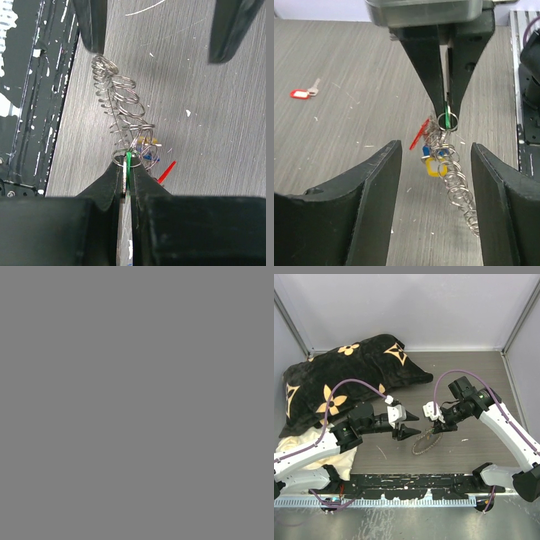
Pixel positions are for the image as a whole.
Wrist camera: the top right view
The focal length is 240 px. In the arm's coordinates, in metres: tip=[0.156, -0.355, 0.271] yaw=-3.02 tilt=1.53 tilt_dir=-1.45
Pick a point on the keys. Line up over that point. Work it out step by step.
Keys: at (437, 150)
Where the gripper would land: (434, 145)
Gap right in the image ~ -0.004 m
Gap up in the image ~ 0.038 m (as if seen from straight overhead; perspective puts the point's pixel below the landing spot)
Image right, in the arm's axes = (cos(yaw), sin(yaw)) = (cos(-3.02), sin(-3.02)) = (-0.993, -0.121)
Image up, in the arm's axes = (-sin(yaw), cos(yaw)) = (0.121, -0.993)
Move = gap right * image right + gap up * image up = -0.004 * (-0.993, -0.121) + 0.038 * (0.121, -0.993) = (0.009, -0.037) m
Target = tip + move = (0.156, -0.355) + (0.009, -0.037) = (0.165, -0.392) m
Distance to move = sqrt(0.009**2 + (-0.037)**2) = 0.038 m
Already lined up (within 0.02 m)? 0.038 >= 0.02, so no
